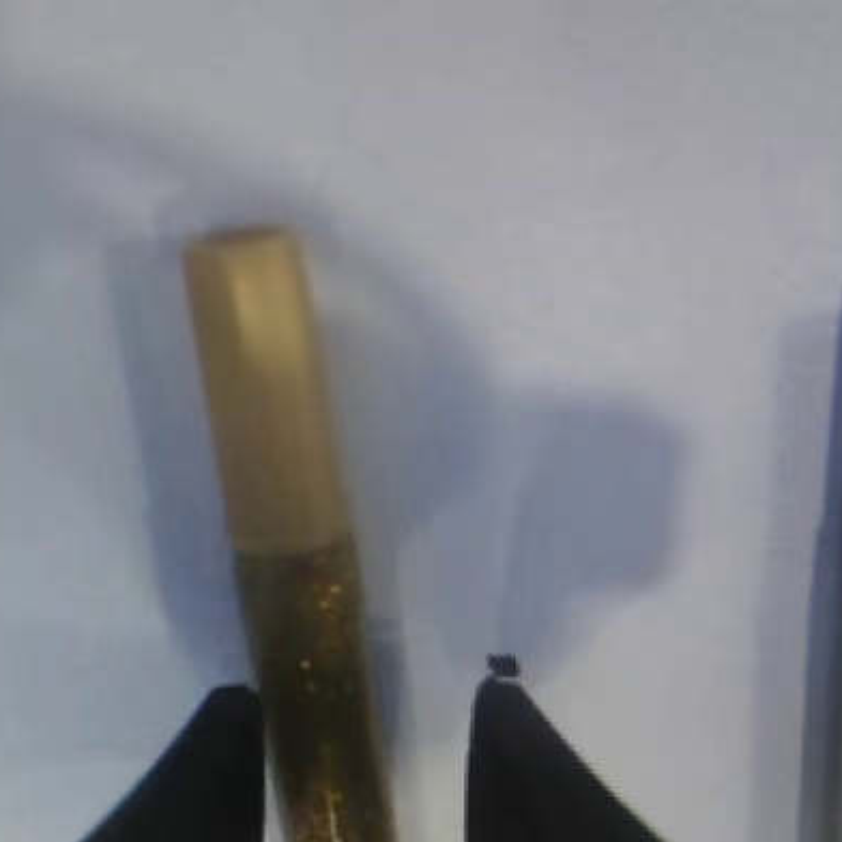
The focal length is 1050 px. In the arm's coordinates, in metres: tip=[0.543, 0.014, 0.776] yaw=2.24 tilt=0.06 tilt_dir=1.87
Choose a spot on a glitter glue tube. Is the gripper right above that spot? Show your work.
Glitter glue tube: at (245, 273)
Spot straight below the gripper: (367, 745)
Error right in the image ≈ -0.012 m
Error up in the image ≈ 0.056 m
Image right, in the arm's axes = (cos(yaw), sin(yaw)) = (cos(2.24), sin(2.24)) = (-0.620, 0.784)
Image up, in the arm's axes = (-sin(yaw), cos(yaw)) = (-0.784, -0.620)
Move = error right × image right + error up × image up = -0.012 × (-0.620, 0.784) + 0.056 × (-0.784, -0.620) = (-0.036, -0.044) m
New position = tip + move = (0.543, 0.014) + (-0.036, -0.044) = (0.507, -0.030) m
Length of the move = √((-0.036)² + (-0.044)²) = 0.057 m
Lined up (within 0.02 m)? 0.057 ≥ 0.02, so no
